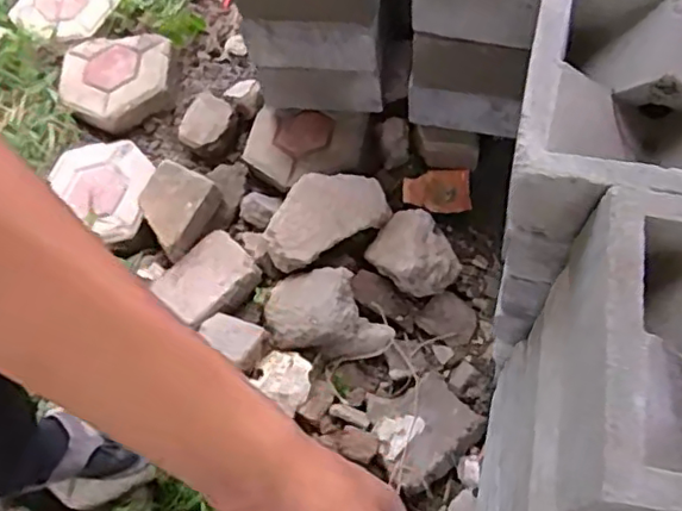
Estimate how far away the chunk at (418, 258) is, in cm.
108.6
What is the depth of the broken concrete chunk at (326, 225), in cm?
108.4
